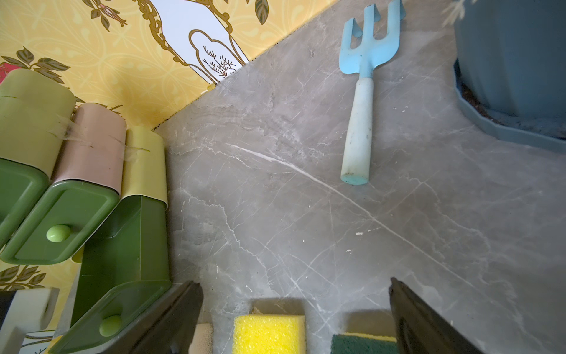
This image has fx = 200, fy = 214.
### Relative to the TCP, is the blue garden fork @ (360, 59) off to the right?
Yes.

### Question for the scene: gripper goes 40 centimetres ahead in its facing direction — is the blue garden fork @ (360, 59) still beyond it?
No.

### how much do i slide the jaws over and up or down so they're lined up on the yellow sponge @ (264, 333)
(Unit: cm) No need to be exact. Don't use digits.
Left by two centimetres, down by eleven centimetres.

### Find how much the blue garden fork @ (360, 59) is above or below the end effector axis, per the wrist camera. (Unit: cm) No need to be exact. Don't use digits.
Up by ten centimetres.

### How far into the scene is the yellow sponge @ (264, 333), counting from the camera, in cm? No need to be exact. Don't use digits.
Eighteen centimetres.

